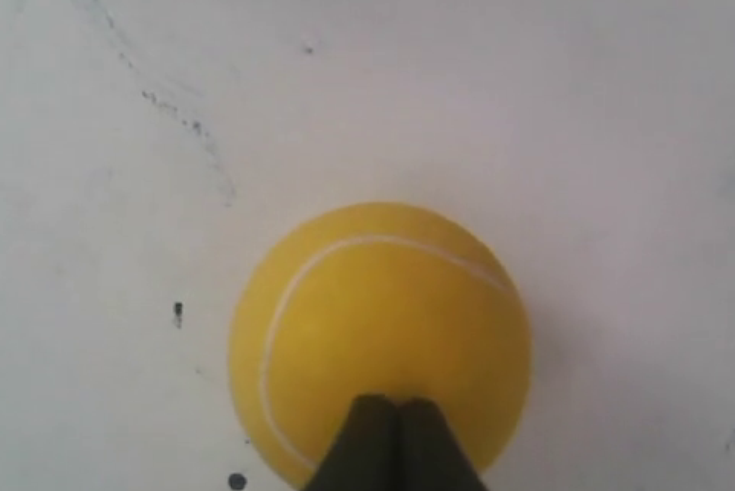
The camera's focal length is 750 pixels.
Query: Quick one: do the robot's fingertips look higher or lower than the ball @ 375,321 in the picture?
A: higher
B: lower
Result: B
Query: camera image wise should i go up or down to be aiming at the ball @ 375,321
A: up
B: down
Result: A
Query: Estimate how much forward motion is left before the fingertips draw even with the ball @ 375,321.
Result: 1.4 centimetres.
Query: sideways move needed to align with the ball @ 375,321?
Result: Left: 0.3 centimetres.
